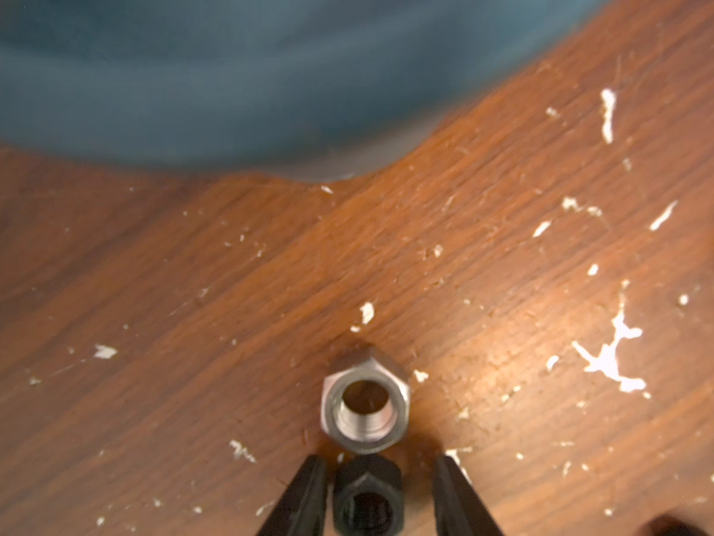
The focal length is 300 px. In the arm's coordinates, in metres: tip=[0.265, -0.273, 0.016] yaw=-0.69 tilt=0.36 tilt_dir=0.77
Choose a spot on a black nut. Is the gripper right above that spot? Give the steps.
Black nut: at (367, 497)
Spot straight below the gripper: (376, 462)
Error right in the image ≈ -0.003 m
Error up in the image ≈ -0.009 m
Image right, in the arm's axes = (cos(yaw), sin(yaw)) = (cos(-0.69), sin(-0.69)) = (0.771, -0.637)
Image up, in the arm's axes = (-sin(yaw), cos(yaw)) = (0.637, 0.771)
Move = error right × image right + error up × image up = -0.003 × (0.771, -0.637) + (-0.009) × (0.637, 0.771) = (-0.008, -0.005) m
Goal = tip + move = (0.265, -0.273) + (-0.008, -0.005) = (0.257, -0.278) m
Length of the move = √((-0.008)² + (-0.005)²) = 0.009 m
Lined up (within 0.02 m)? 0.009 < 0.02, so yes
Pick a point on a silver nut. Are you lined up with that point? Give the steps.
Silver nut: at (365, 407)
Spot straight below the gripper: (376, 462)
Error right in the image ≈ -0.003 m
Error up in the image ≈ 0.017 m
Image right, in the arm's axes = (cos(yaw), sin(yaw)) = (cos(-0.69), sin(-0.69)) = (0.771, -0.637)
Image up, in the arm's axes = (-sin(yaw), cos(yaw)) = (0.637, 0.771)
Move = error right × image right + error up × image up = -0.003 × (0.771, -0.637) + 0.017 × (0.637, 0.771) = (0.009, 0.015) m
Goal = tip + move = (0.265, -0.273) + (0.009, 0.015) = (0.274, -0.258) m
Length of the move = √(0.009² + 0.015²) = 0.017 m
Lined up (within 0.02 m)? 0.017 < 0.02, so yes
